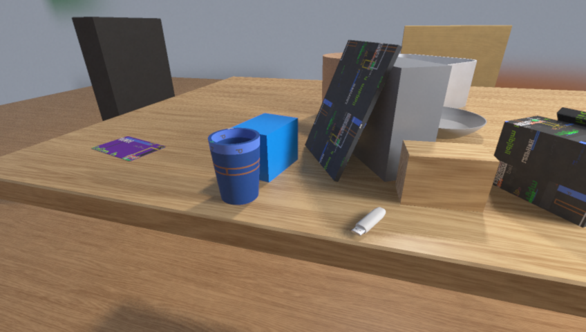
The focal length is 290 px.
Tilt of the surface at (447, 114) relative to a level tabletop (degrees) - 45°
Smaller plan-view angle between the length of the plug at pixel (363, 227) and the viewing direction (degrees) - 43°
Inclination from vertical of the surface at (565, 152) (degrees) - 0°
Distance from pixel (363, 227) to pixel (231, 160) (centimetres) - 12.1cm
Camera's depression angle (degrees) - 26°
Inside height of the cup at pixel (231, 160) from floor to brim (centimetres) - 5.5cm
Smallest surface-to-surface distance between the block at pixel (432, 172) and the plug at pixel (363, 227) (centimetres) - 2.6cm
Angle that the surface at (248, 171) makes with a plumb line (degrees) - 5°
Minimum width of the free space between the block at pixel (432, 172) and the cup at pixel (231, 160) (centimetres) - 12.9cm
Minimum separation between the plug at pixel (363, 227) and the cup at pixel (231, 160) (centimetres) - 9.6cm
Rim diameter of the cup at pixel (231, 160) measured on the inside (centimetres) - 3.9cm
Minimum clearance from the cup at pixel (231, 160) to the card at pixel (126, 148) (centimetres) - 14.9cm
